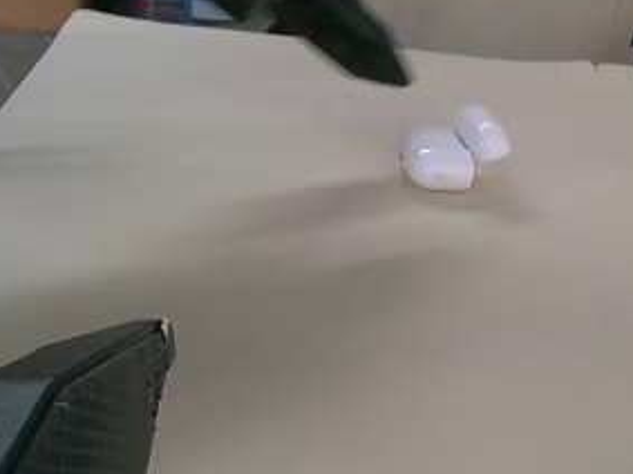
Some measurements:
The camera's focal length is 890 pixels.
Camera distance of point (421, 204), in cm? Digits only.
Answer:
44.1
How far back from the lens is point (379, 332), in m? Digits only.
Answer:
0.328
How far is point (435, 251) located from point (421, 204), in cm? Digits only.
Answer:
5.1
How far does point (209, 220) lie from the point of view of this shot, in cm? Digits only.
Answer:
40.2
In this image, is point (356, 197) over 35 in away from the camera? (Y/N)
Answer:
N
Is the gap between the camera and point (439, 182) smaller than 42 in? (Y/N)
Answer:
Y
